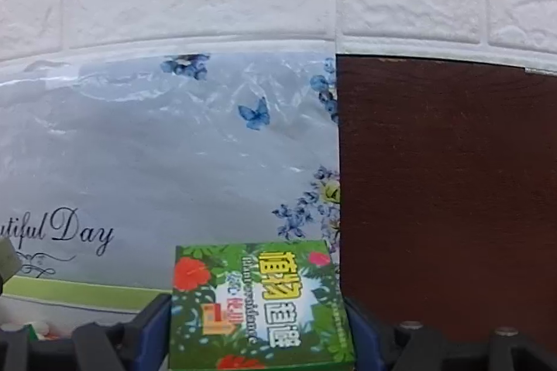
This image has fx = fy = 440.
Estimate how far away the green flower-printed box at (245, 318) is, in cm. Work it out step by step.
Physical size ≈ 5.1 cm
Edges: (171, 323), (344, 312)
Apparent size = sqrt((344 - 171)^2 + (323 - 312)^2) = 173 px
Distance = focal length * physical size / apparent size = 440 * 5.1 / 173 = 13.0 cm
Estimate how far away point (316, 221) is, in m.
0.270
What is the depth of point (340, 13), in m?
0.258
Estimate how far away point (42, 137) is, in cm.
28.7
